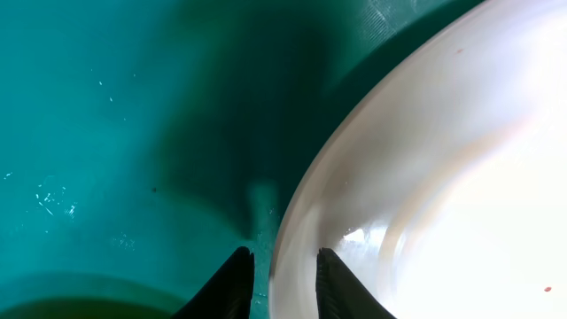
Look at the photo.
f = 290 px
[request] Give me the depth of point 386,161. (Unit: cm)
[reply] I'd estimate 9.1 centimeters.
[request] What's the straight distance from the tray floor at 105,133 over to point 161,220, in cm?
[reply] Looks like 3.6 centimeters.
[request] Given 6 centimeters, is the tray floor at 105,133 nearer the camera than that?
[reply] no
